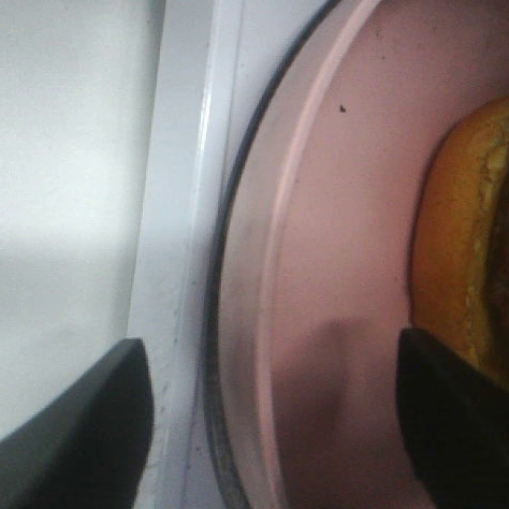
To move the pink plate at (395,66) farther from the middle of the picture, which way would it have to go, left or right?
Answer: right
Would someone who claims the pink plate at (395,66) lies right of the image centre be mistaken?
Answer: no
